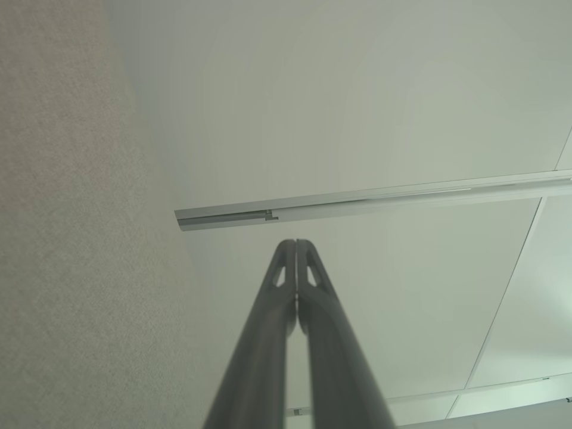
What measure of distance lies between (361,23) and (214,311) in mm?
830

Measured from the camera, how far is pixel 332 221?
0.785 m

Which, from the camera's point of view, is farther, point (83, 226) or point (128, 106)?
point (128, 106)

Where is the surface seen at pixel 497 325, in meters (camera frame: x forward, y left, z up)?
(0.976, -0.760, -0.397)

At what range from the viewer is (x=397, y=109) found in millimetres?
651

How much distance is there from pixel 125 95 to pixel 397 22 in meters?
0.532

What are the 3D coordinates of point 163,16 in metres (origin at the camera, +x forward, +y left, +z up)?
(0.539, 0.221, 0.358)

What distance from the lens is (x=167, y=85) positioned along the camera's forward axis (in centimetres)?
59.4

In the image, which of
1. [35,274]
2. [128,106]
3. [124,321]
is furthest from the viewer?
[128,106]

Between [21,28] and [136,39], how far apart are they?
0.449 m

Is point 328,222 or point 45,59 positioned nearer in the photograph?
point 45,59

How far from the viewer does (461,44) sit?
59.1 cm

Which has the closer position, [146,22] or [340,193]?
[146,22]

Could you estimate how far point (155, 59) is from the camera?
56.9cm

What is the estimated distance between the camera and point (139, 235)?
29.3cm

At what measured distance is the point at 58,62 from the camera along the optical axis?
20.3 centimetres

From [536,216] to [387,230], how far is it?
44.0 cm

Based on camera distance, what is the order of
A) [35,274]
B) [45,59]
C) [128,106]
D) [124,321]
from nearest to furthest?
[35,274]
[45,59]
[124,321]
[128,106]

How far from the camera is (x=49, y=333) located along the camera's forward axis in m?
0.164

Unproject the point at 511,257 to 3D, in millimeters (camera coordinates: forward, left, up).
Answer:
(864, -709, -135)

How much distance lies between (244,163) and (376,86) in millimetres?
336

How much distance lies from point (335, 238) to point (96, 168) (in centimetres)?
65.1

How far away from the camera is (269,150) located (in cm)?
67.6
